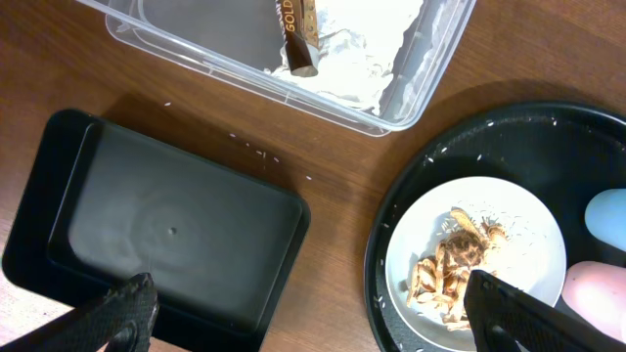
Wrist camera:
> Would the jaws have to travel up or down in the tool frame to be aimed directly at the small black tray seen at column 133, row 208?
down
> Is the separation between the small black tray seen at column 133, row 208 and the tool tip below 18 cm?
no
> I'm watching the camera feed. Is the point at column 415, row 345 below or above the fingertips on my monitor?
below
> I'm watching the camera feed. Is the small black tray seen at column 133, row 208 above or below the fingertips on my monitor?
above
